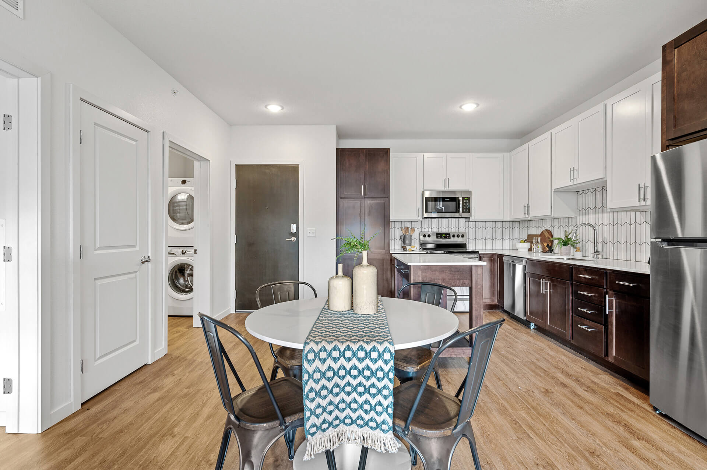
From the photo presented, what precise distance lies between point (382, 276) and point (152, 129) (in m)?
3.29

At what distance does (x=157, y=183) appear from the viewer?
2.90 metres

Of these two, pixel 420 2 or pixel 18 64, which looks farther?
pixel 420 2

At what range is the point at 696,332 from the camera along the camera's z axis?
5.85 ft

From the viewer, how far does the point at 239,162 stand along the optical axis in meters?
4.59

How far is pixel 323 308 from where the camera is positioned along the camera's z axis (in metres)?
1.76

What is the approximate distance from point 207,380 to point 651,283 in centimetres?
312

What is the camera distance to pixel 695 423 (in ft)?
5.87

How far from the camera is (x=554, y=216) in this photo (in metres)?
4.11

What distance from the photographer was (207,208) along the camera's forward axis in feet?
13.1

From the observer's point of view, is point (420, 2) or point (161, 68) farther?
point (161, 68)

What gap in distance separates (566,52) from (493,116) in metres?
1.57

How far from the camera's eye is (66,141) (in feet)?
6.63

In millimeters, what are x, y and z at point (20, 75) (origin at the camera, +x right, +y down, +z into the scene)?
(-1791, -861, 1789)

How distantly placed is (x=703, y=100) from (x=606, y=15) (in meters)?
0.90

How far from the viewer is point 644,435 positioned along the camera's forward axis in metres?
1.84

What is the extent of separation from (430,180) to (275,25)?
3295mm

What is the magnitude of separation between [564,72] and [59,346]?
442cm

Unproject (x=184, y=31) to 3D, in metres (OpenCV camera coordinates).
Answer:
(-1.24, -1.50, 2.44)

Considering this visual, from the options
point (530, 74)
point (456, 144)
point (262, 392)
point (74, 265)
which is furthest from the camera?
point (456, 144)

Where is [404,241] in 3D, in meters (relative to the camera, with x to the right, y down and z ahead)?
(0.81, 0.11, 5.29)

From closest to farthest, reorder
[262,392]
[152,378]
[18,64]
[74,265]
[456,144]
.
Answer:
[262,392]
[18,64]
[74,265]
[152,378]
[456,144]

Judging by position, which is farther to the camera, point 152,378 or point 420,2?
point 152,378
